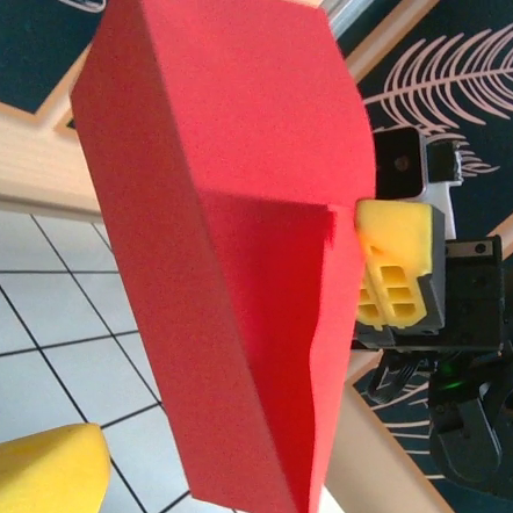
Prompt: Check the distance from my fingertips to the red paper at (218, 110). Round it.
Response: Around 4 inches

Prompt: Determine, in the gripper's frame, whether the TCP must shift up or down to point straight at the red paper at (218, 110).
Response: Up

